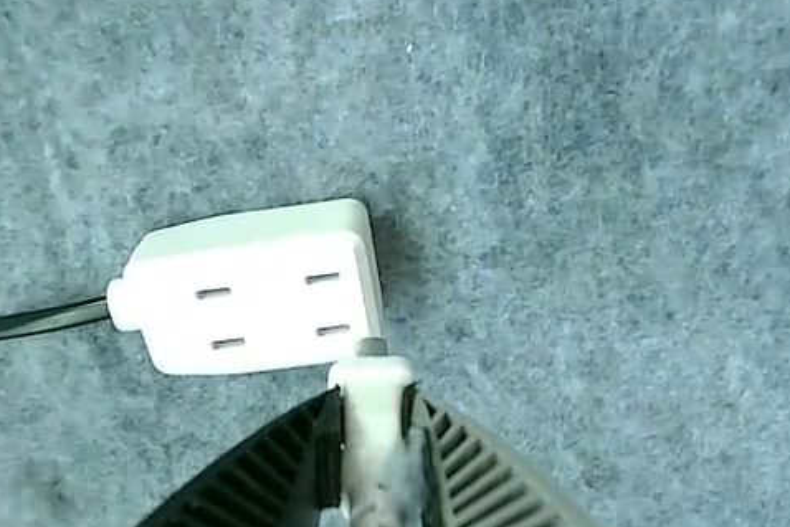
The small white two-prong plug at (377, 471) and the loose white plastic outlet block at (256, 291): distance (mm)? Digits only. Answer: 46
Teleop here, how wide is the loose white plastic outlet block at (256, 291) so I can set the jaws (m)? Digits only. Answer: 0.033
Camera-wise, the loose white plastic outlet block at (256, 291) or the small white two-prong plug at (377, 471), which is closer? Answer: small white two-prong plug
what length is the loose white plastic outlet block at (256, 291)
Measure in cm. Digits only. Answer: 5.6
